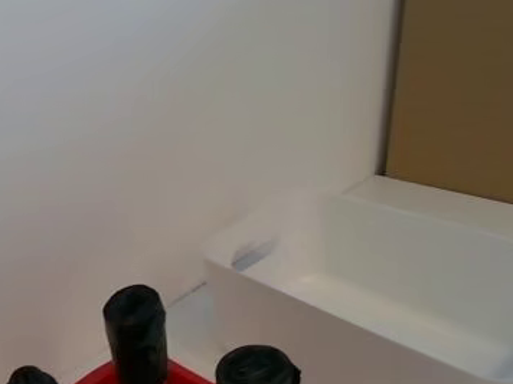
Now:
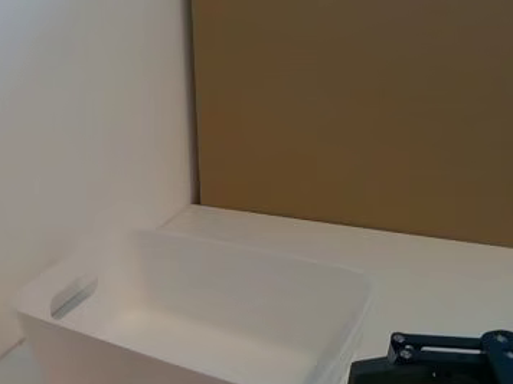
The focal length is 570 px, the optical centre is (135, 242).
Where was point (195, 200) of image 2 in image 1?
[380, 171]
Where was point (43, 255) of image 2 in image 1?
[225, 209]
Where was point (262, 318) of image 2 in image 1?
[454, 299]
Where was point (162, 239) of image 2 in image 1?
[351, 205]
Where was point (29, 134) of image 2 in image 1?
[227, 88]
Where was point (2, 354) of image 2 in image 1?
[176, 298]
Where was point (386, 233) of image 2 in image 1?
out of view
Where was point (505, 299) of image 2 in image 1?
out of view
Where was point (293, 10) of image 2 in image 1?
out of view
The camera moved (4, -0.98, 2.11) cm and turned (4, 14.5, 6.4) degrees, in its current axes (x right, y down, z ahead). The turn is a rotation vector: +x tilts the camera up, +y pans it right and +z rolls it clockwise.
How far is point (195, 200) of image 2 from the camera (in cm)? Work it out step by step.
In image 1: (380, 171)
Lens distortion: small
With the camera's turn undone = (380, 171) rotated by (-4, -14.5, -6.4) degrees = (216, 198)
Shift in x = 216 - 195 = 21 px
Pixels from centre = 216 - 135 = 81 px
Depth = (focal length · move right - pixels from centre · move ahead) / shift = (570 · 4 - 81 · 2.11) / 21 = (2280 - 170.91) / 21 = 2109.09 / 21 = 100.4 cm
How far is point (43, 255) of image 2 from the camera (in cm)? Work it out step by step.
In image 1: (225, 209)
Lens distortion: small
With the camera's turn undone = (225, 209) rotated by (-4, -14.5, -6.4) degrees = (78, 247)
Shift in x = 78 - 43 = 35 px
Pixels from centre = 78 - 135 = -57 px
Depth = (focal length · move right - pixels from centre · move ahead) / shift = (570 · 4 - (-57) · 2.11) / 35 = (2280 - (-120.27)) / 35 = 2400.27 / 35 = 68.6 cm
